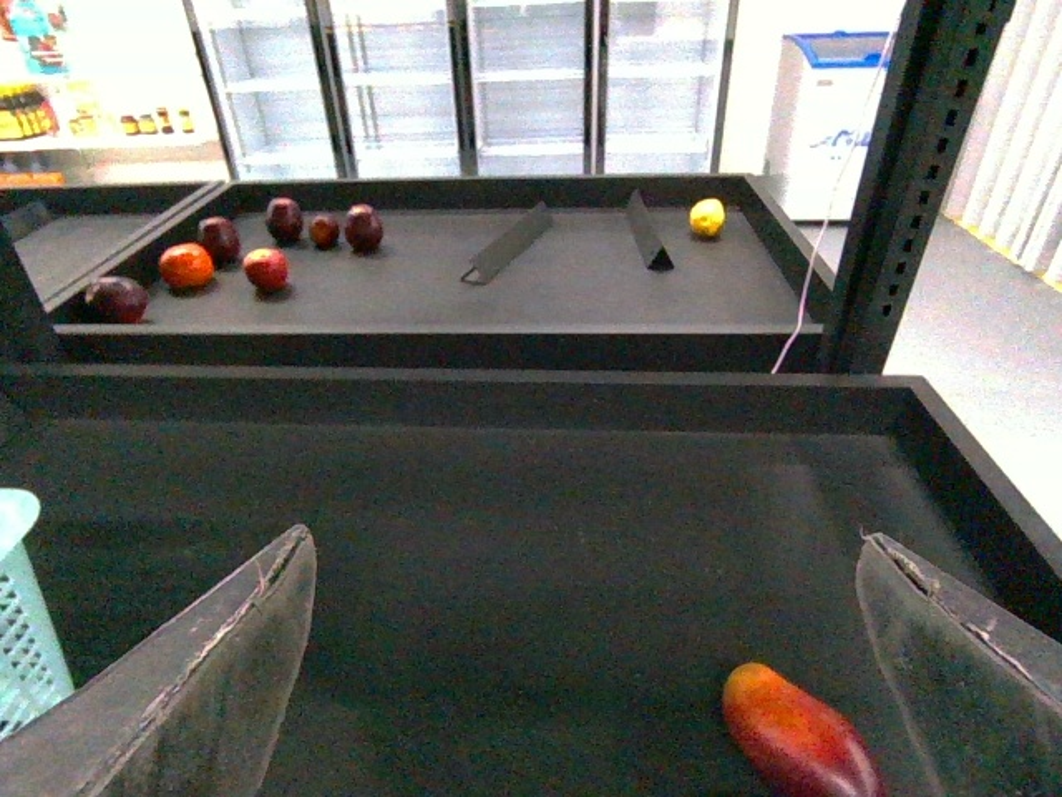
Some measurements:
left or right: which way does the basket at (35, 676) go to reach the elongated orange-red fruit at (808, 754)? Right.
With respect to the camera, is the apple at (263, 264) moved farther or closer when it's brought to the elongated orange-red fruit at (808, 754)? Closer.
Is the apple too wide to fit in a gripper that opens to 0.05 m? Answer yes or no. Yes.
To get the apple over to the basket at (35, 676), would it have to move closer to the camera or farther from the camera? Closer.
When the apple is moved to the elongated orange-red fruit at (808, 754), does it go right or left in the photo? Right.
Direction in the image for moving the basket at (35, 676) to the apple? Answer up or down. Up.
